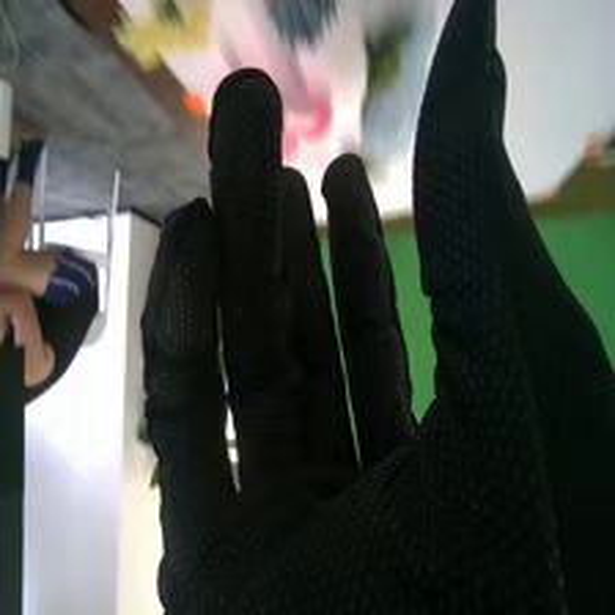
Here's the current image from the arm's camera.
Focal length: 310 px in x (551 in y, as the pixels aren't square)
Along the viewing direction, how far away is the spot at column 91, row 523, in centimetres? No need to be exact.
Around 250 cm.
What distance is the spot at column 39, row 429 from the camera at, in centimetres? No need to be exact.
Roughly 261 cm.
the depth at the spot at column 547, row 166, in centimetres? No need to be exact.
Roughly 28 cm.
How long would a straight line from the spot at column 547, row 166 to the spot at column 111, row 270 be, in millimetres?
It's about 2909 mm.
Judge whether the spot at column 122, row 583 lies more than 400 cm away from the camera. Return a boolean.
False
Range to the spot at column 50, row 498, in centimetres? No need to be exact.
I'd estimate 256 cm.
